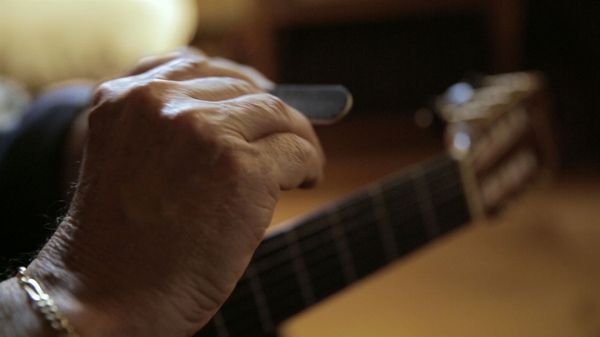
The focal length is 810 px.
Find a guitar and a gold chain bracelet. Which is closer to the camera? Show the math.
Guitar: pixel (402, 205), depth: about 66.2 cm
Gold chain bracelet: pixel (45, 304), depth: about 42.7 cm
Depths: 42.7 < 66.2
Closer to the camera: gold chain bracelet
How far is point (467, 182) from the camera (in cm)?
72.0
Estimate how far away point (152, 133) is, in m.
0.453
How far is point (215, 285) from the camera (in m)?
0.449
